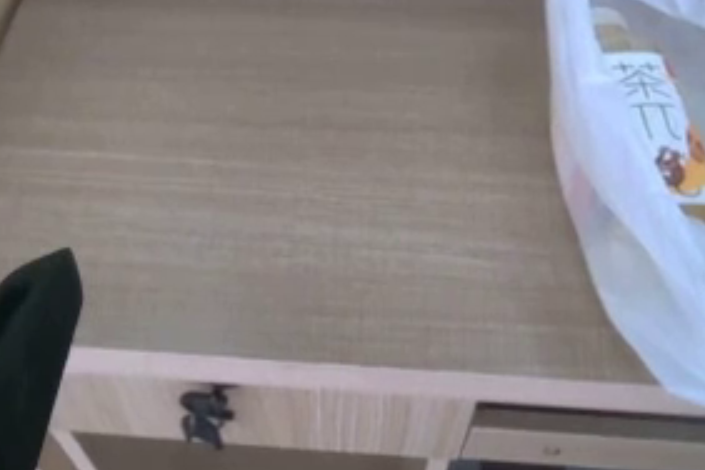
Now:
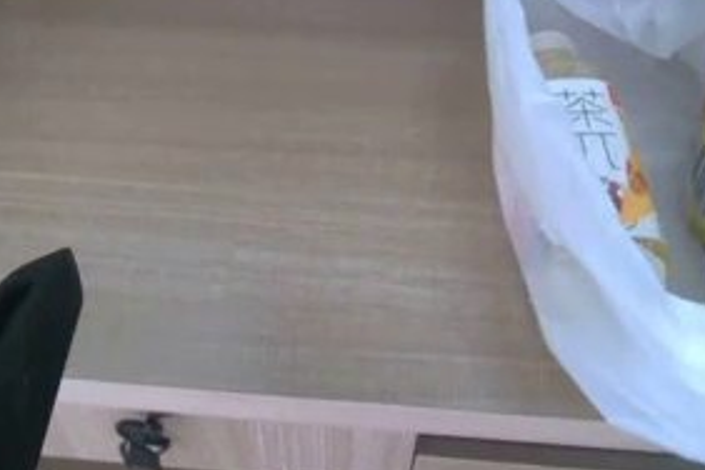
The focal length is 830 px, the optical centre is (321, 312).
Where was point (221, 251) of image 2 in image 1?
[281, 225]
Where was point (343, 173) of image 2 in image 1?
[397, 149]
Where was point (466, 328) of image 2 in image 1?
[527, 298]
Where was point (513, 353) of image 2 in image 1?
[575, 322]
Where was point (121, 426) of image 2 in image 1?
[186, 398]
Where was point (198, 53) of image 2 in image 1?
[247, 34]
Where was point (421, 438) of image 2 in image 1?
[479, 407]
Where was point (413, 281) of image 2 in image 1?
[473, 253]
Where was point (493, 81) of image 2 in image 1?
[553, 53]
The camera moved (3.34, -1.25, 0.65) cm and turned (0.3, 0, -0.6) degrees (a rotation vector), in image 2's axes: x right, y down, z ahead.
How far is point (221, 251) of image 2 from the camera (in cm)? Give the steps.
Match in image 1: (281, 225)
Lens distortion: small
With the camera's turn undone = (281, 225) rotated by (-0.3, 0, 0.6) degrees = (282, 229)
Shift in x = 282 - 221 = 61 px
Pixels from centre = 282 - 321 = -39 px
Depth = (focal length * move right - pixels from centre * move ahead) / shift = (830 * 3.34 - (-39) * 0.65) / 61 = (2772.2 - (-25.35)) / 61 = 2797.55 / 61 = 45.9 cm
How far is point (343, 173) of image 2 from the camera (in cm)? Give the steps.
Match in image 1: (397, 149)
Lens distortion: small
With the camera's turn undone = (397, 149) rotated by (-0.3, 0, 0.6) degrees = (399, 154)
Shift in x = 399 - 343 = 56 px
Pixels from centre = 399 - 321 = 78 px
Depth = (focal length * move right - pixels from centre * move ahead) / shift = (830 * 3.34 - 78 * 0.65) / 56 = (2772.2 - 50.7) / 56 = 2721.5 / 56 = 48.6 cm
